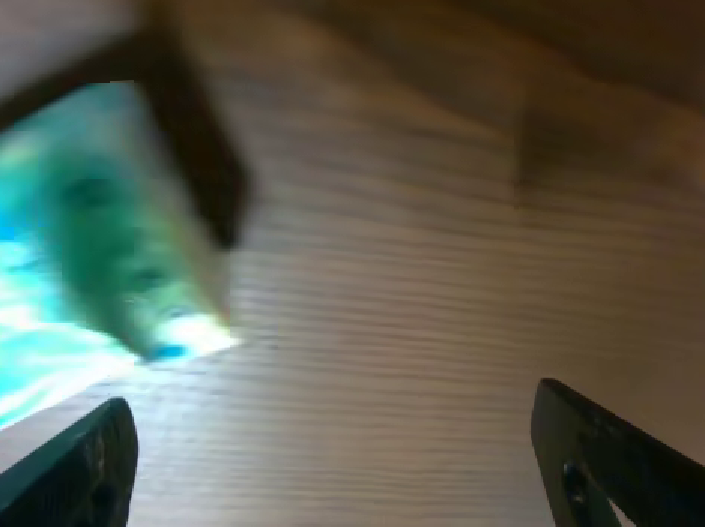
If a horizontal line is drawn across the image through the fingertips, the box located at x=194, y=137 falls above it.
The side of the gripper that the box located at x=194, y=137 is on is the left.
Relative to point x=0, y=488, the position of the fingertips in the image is higher.
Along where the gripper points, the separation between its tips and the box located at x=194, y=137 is 3.6cm.
